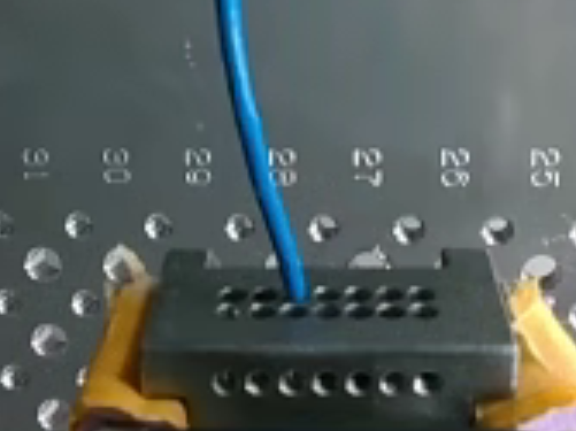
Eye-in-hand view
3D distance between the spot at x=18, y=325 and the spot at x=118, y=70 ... 7.1 cm
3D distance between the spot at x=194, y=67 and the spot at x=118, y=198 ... 3.7 cm
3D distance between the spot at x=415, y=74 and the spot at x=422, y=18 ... 1.2 cm
